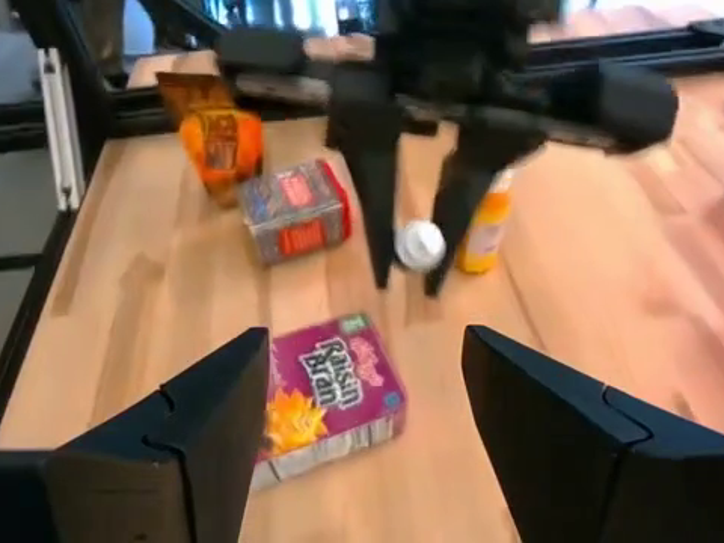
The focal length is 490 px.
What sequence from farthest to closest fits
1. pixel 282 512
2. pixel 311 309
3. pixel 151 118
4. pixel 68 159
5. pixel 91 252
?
pixel 151 118 → pixel 68 159 → pixel 91 252 → pixel 311 309 → pixel 282 512

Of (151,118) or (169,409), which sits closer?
(169,409)

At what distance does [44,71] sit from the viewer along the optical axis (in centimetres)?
44.8

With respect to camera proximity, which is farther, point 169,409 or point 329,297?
point 329,297

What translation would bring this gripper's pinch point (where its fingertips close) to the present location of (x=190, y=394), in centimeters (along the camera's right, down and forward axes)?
(-2.9, 0.0, -3.8)

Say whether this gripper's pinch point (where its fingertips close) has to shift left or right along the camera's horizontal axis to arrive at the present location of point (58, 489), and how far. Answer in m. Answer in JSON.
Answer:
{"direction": "left", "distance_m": 0.026}

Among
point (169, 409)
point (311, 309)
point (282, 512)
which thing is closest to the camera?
point (169, 409)

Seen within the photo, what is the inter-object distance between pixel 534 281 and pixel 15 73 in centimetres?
294.8

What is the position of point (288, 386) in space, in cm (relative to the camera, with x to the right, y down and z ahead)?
(-4.3, 6.8, 28.8)

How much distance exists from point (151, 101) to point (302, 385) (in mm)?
422

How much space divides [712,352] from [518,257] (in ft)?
0.464

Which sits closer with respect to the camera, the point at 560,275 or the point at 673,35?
the point at 560,275

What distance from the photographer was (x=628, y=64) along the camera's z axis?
22.25 inches

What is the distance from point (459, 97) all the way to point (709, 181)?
36.5cm

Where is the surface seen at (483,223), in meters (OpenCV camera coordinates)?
(0.084, -0.033, 0.350)

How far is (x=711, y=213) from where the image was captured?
0.425 metres

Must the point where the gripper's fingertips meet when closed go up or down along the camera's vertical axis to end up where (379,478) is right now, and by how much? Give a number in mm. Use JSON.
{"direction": "down", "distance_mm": 105}

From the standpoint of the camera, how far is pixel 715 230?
0.413 metres

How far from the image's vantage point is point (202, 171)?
43.1 centimetres

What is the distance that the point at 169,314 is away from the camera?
0.373 m

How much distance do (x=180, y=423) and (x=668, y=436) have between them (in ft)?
0.203

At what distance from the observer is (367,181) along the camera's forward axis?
0.201 meters

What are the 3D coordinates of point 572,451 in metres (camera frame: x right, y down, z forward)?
(0.029, 0.025, 0.070)

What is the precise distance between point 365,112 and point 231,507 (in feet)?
0.499

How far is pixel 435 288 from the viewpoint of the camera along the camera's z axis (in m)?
0.211

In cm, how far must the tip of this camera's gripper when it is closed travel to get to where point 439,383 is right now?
23.5

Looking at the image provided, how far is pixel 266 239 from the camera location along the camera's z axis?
1.238 ft
